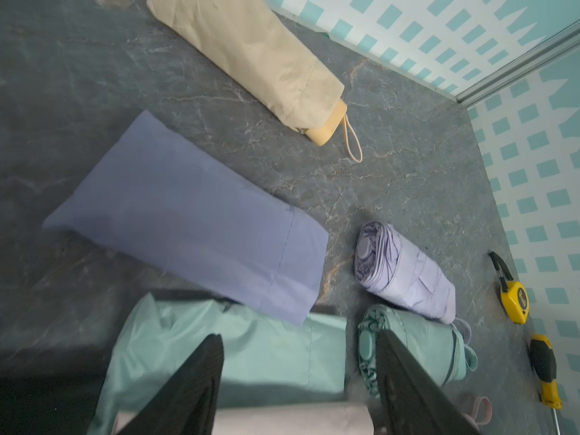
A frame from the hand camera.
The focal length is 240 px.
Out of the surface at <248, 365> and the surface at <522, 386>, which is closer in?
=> the surface at <248, 365>
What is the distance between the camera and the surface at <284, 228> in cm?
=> 19.2 cm
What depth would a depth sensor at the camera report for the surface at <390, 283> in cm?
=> 24.0 cm
